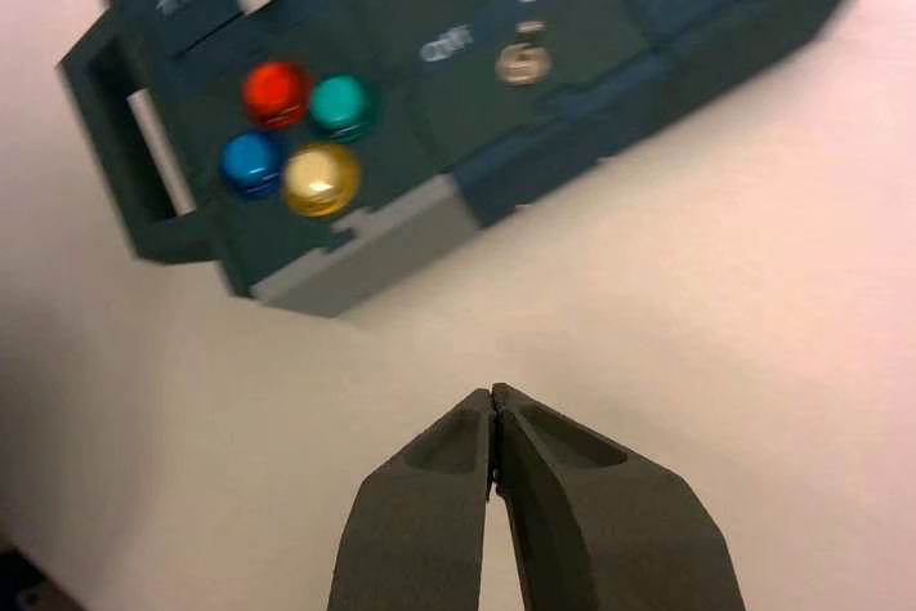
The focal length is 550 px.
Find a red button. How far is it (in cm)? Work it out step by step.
Location: (276, 87)
Edges: (276, 62), (276, 128)
Span in pixels = 128 - 62 = 66 px
Physical span ≈ 2.8 cm
Depth = focal length × physical span / span in pixels = 550 × 2.8 / 66 = 23.3 cm
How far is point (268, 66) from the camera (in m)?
0.238
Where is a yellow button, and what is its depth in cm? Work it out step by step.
Location: (321, 170)
Edges: (285, 179), (358, 179)
Span in pixels = 358 - 285 = 73 px
Physical span ≈ 3.1 cm
Depth = focal length × physical span / span in pixels = 550 × 3.1 / 73 = 23.4 cm
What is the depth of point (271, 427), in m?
0.321
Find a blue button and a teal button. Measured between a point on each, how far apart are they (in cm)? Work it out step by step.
Blue button: at (253, 148), depth ≈ 23.6 cm
Teal button: at (340, 97), depth ≈ 23.0 cm
Gap in the image plane ≈ 4.4 cm
Depth gap = 23.6 - 23.0 = 0.6 cm
Total distance = √(gap in the image plane² + depth gap²) = √(4.4² + 0.6²) = 4.4 cm
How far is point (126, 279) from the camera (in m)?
0.352
